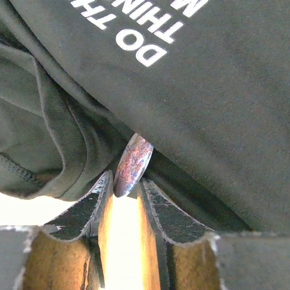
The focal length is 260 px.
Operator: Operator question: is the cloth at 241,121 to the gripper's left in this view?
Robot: Nope
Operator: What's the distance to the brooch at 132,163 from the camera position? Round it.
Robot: Approx. 0.14 metres
